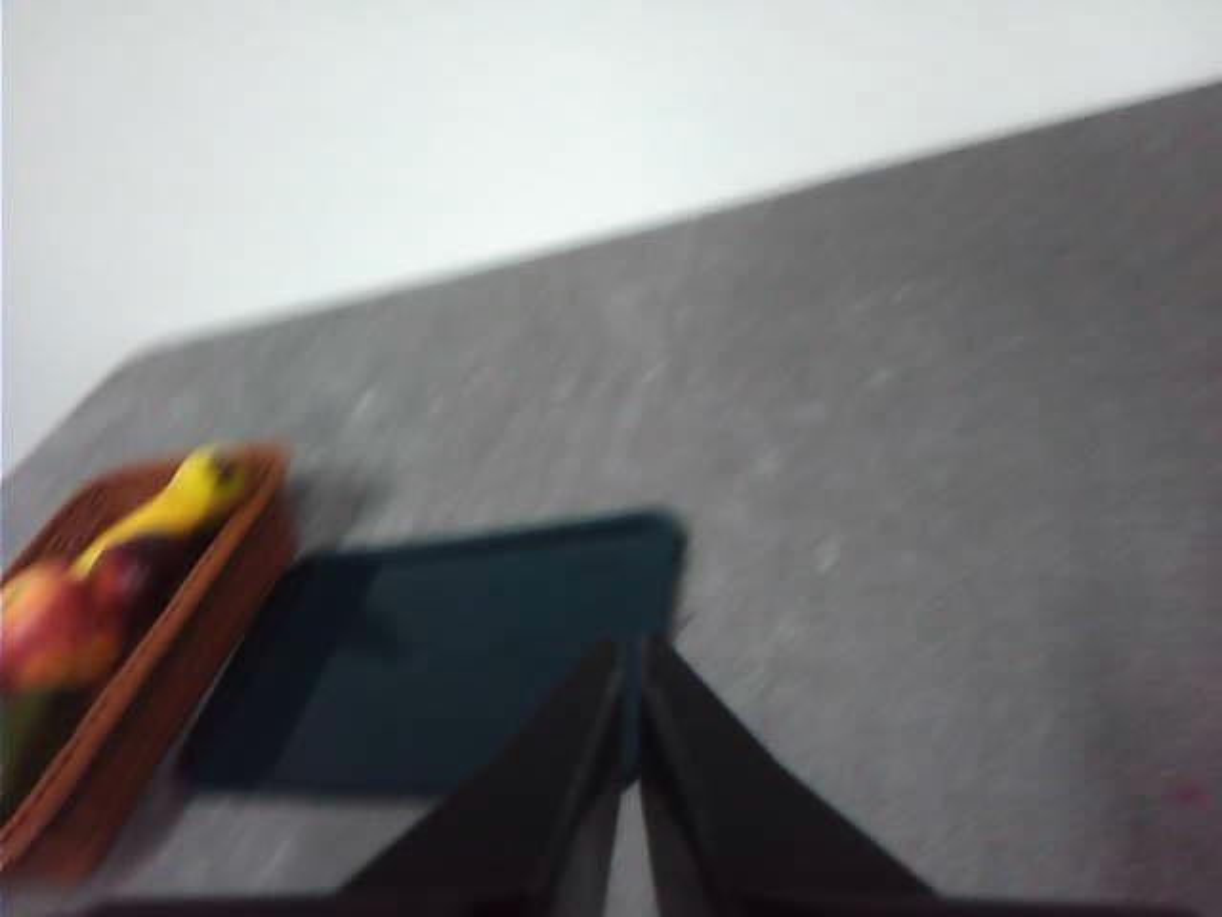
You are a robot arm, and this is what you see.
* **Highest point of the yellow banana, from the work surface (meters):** 0.093
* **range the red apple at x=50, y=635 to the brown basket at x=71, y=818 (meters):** 0.097
